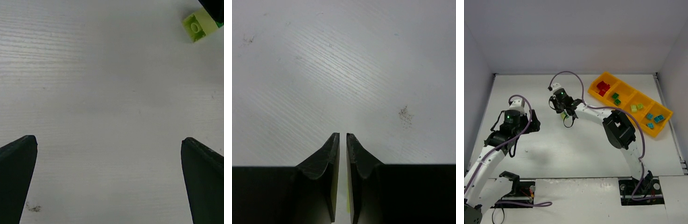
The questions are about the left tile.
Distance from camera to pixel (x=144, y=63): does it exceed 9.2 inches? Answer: yes
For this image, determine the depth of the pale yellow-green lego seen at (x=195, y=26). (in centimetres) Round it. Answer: 32 centimetres
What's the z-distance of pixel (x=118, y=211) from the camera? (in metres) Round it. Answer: 0.30 metres
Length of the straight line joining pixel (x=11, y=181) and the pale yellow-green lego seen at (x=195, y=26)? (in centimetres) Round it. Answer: 28 centimetres
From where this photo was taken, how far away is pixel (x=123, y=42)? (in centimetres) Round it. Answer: 31 centimetres
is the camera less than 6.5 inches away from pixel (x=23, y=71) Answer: no
